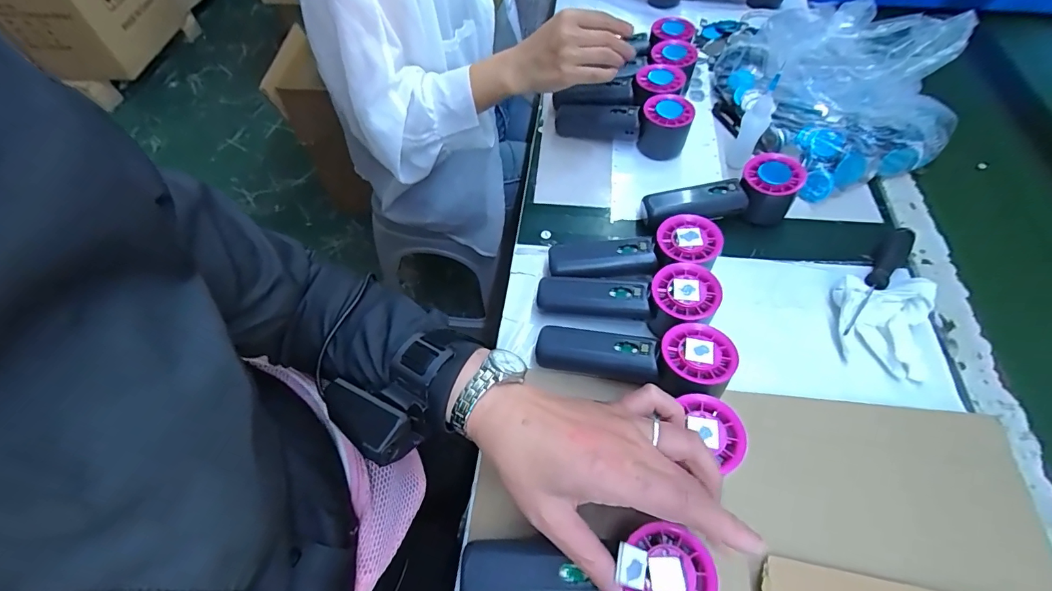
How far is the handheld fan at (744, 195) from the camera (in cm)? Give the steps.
Endpoints: (648, 228), (805, 170)
True size ≈ 17.4 cm
Size in pixels = √((805 − 648)² + (228 − 170)²) = 167 px
Focal length ≈ 440 px
Depth = focal length × true size / size in pixels = 440 × 17.4 / 167 = 45.8 cm
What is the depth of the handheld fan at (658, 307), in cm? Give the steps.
Endpoints: (537, 307), (722, 287)
True size ≈ 17.1 cm
Size in pixels = √((722 − 537)² + (307 − 287)²) = 186 px
Depth = focal length × true size / size in pixels = 440 × 17.1 / 186 = 40.5 cm
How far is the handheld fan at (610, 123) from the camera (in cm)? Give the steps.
Endpoints: (555, 127), (690, 127)
True size ≈ 16.3 cm
Size in pixels = 690 − 555 = 135 px
Depth = focal length × true size / size in pixels = 440 × 16.3 / 135 = 53.1 cm
